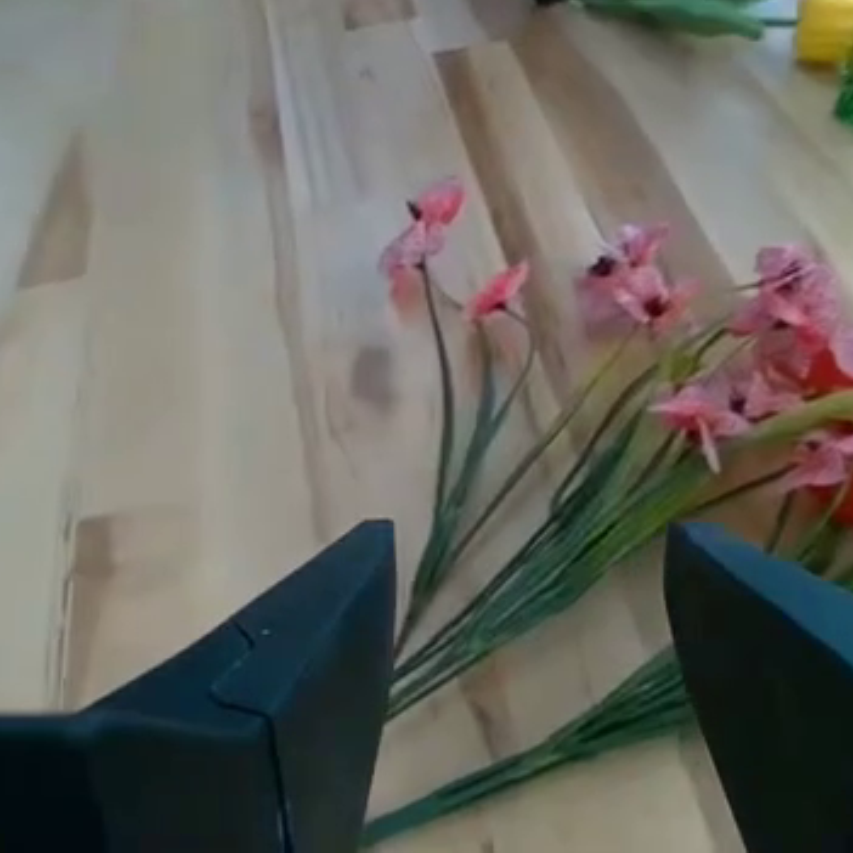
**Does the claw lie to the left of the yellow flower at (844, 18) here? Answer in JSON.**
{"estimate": true}

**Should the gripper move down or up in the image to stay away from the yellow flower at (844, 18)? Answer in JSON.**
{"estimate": "down"}

